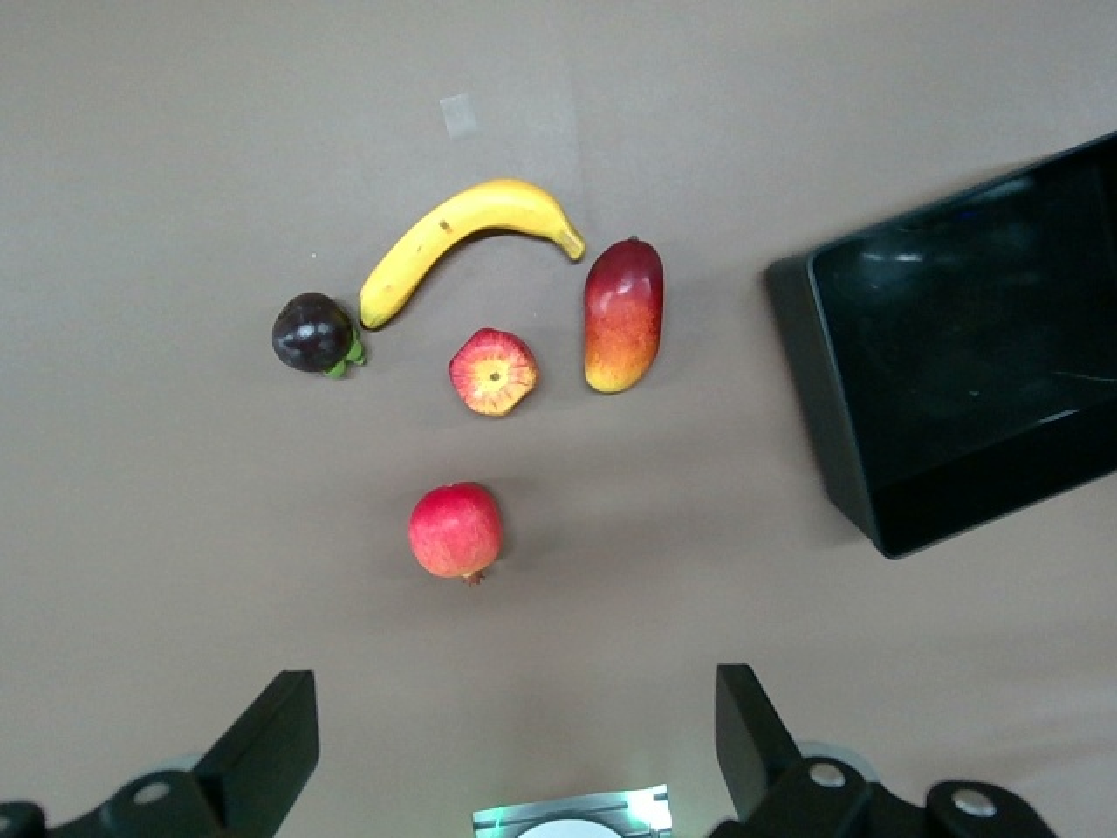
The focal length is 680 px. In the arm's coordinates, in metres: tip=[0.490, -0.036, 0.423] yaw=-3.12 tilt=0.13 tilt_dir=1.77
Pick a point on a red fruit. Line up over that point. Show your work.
Red fruit: pixel (456, 528)
Where the gripper would land: (540, 391)
Error right in the image ~ -0.069 m
Error up in the image ~ -0.099 m
Image right, in the arm's axes = (cos(yaw), sin(yaw)) = (cos(-3.12), sin(-3.12)) = (-1.000, -0.022)
Image up, in the arm's axes = (-sin(yaw), cos(yaw)) = (0.022, -1.000)
Move = error right * image right + error up * image up = -0.069 * (-1.000, -0.022) + (-0.099) * (0.022, -1.000) = (0.067, 0.101) m
Goal = tip + move = (0.490, -0.036) + (0.067, 0.101) = (0.557, 0.065) m
Distance to move = sqrt(0.067**2 + 0.101**2) = 0.121 m
Already lined up (within 0.02 m)? 0.121 >= 0.02, so no
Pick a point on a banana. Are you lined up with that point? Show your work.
Banana: pixel (513, 205)
Where the gripper would land: (540, 391)
Error right in the image ~ -0.016 m
Error up in the image ~ 0.150 m
Image right, in the arm's axes = (cos(yaw), sin(yaw)) = (cos(-3.12), sin(-3.12)) = (-1.000, -0.022)
Image up, in the arm's axes = (-sin(yaw), cos(yaw)) = (0.022, -1.000)
Move = error right * image right + error up * image up = -0.016 * (-1.000, -0.022) + 0.150 * (0.022, -1.000) = (0.019, -0.150) m
Goal = tip + move = (0.490, -0.036) + (0.019, -0.150) = (0.509, -0.186) m
Distance to move = sqrt(0.019**2 + (-0.150)**2) = 0.151 m
Lined up (within 0.02 m)? 0.151 >= 0.02, so no
